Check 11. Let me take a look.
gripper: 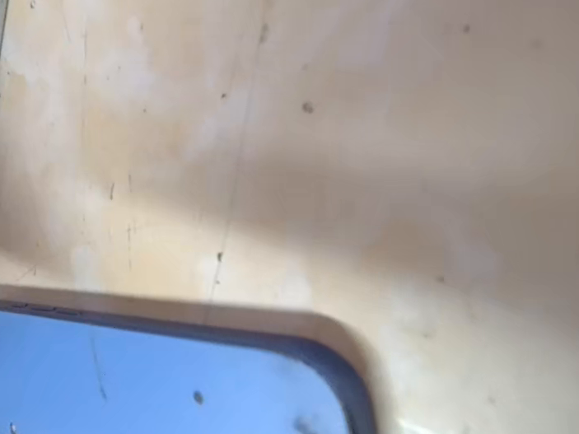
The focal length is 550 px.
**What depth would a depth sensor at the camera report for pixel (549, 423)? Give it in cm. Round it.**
9 cm

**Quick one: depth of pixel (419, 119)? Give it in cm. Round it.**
9 cm

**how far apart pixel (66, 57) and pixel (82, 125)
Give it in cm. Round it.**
2 cm

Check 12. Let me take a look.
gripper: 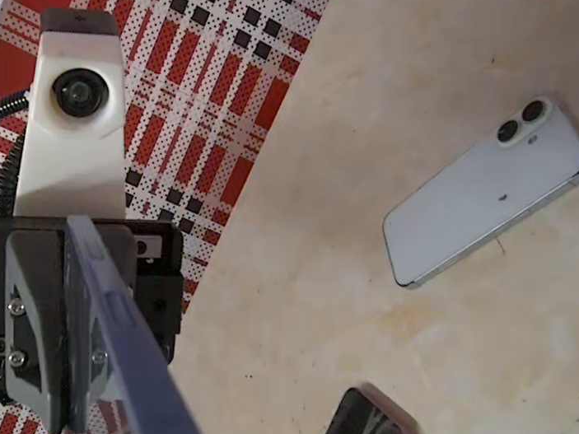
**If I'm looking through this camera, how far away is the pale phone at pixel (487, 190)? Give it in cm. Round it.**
45 cm

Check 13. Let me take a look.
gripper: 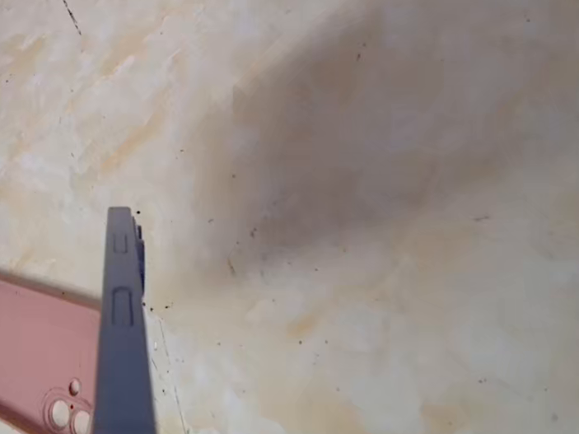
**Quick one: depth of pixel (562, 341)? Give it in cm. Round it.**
22 cm

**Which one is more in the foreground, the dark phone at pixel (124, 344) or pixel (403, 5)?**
the dark phone at pixel (124, 344)

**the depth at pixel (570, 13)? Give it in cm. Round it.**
23 cm

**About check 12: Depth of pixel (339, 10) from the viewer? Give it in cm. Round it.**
73 cm

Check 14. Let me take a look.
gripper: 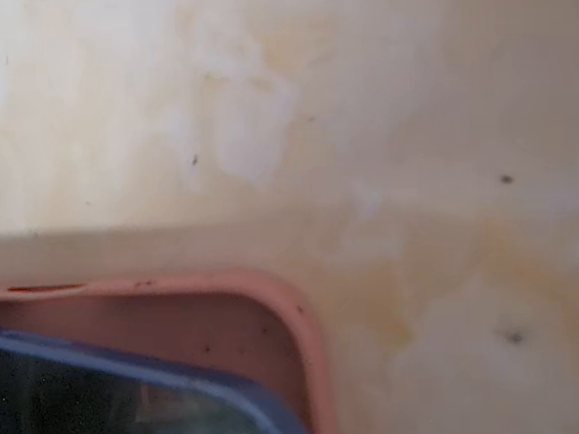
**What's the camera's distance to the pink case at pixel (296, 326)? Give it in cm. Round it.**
10 cm

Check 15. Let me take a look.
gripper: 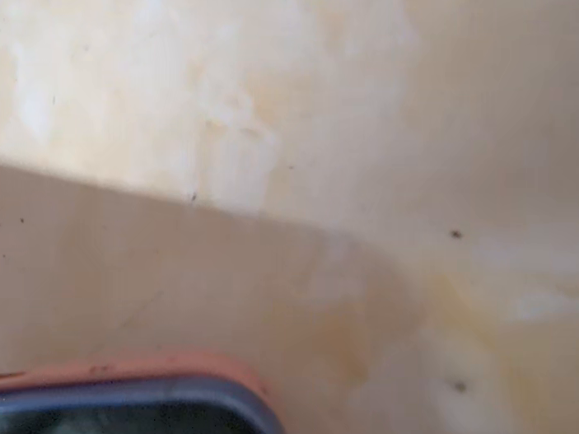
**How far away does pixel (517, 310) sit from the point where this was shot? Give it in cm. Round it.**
9 cm

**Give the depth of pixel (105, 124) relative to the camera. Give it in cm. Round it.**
12 cm

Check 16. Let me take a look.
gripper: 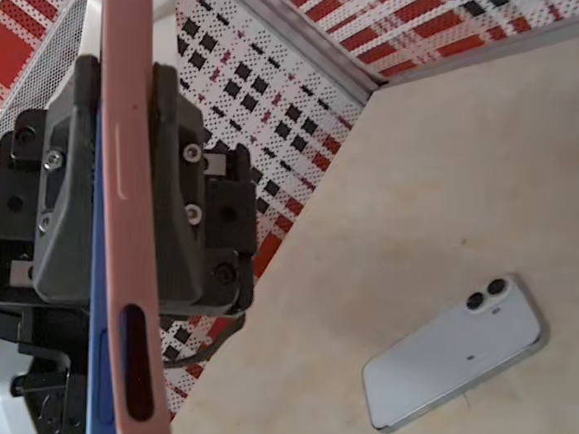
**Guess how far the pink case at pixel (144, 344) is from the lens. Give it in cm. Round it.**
9 cm

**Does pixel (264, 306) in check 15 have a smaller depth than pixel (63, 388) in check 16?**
yes

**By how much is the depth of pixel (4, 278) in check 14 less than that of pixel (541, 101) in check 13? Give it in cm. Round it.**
11 cm

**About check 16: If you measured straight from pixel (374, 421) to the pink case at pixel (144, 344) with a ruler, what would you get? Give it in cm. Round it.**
44 cm

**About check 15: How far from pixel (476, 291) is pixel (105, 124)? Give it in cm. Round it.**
8 cm

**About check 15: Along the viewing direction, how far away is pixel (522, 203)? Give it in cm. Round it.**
9 cm

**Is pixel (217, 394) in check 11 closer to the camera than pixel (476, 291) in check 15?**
no

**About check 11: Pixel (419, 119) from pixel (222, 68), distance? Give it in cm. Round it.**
4 cm

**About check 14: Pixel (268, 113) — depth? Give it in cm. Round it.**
10 cm

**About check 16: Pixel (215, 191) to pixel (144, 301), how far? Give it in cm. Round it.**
11 cm

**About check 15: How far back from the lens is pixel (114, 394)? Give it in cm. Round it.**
8 cm

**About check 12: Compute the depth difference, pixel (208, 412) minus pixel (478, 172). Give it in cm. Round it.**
18 cm

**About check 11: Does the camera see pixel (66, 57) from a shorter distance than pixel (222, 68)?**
no

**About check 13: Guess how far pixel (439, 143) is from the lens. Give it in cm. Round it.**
24 cm

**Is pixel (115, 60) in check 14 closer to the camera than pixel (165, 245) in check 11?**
yes

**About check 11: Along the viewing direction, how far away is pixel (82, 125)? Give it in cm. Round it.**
14 cm

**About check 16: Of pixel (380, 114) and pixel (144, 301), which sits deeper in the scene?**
pixel (380, 114)

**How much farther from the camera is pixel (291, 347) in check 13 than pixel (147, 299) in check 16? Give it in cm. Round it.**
15 cm

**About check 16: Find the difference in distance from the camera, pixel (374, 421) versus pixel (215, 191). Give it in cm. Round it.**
30 cm

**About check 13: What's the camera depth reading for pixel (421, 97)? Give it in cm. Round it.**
24 cm

